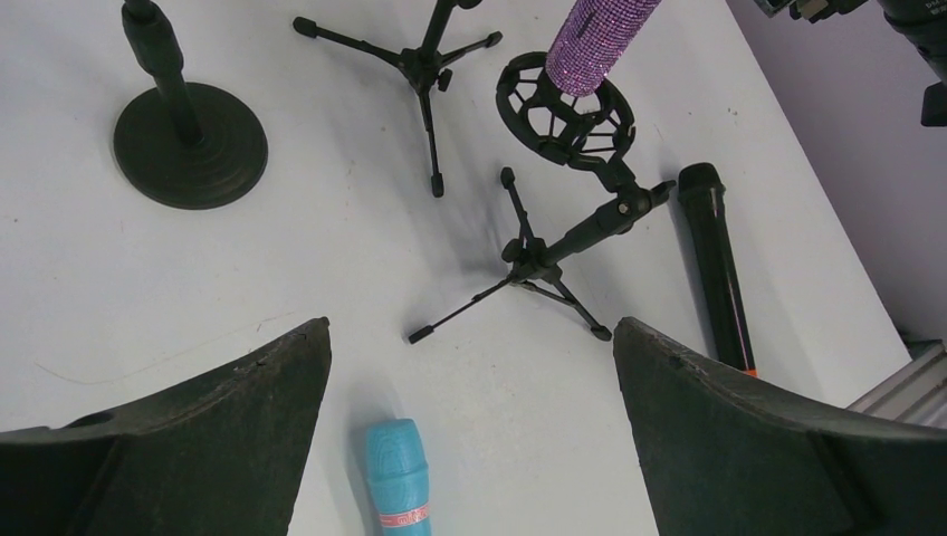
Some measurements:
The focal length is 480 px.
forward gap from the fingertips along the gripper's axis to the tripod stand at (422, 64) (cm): 35
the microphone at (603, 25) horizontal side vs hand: right
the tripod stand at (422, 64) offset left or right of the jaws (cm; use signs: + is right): -5
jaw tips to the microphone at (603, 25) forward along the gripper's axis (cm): 18
